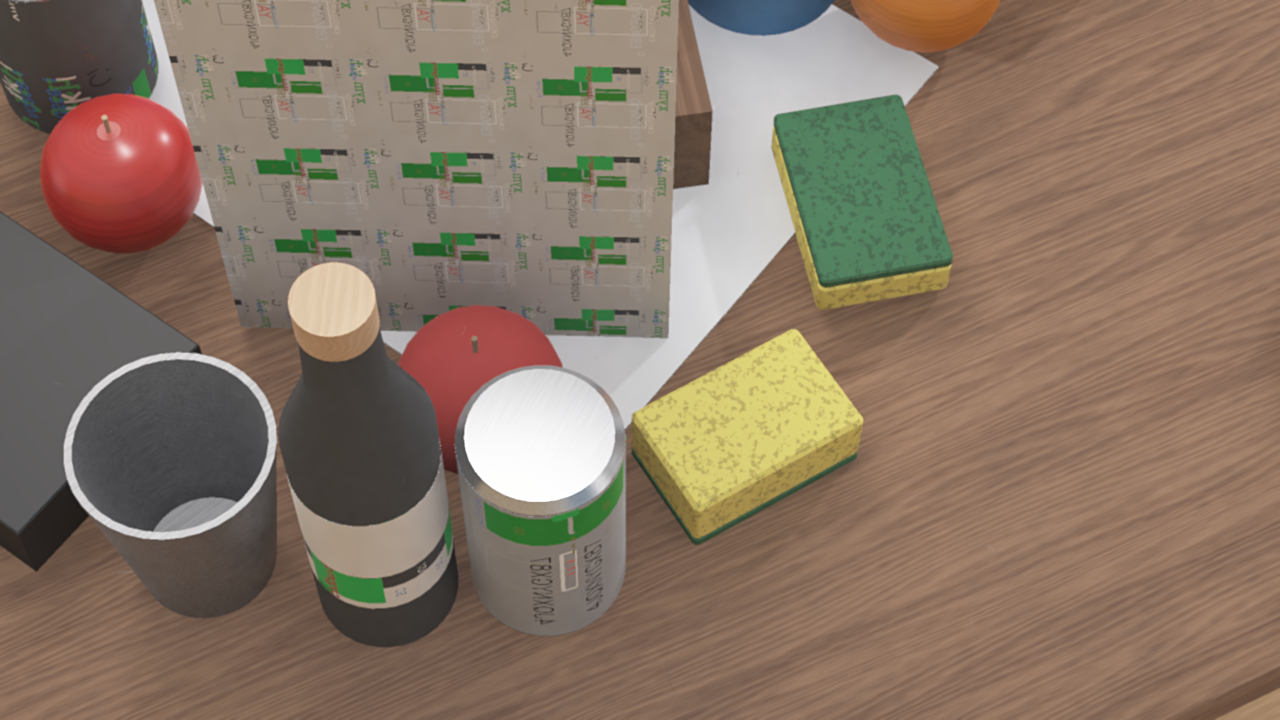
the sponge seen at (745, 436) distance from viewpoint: 1.028 m
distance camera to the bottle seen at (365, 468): 0.888 m
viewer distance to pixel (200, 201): 1.128 m
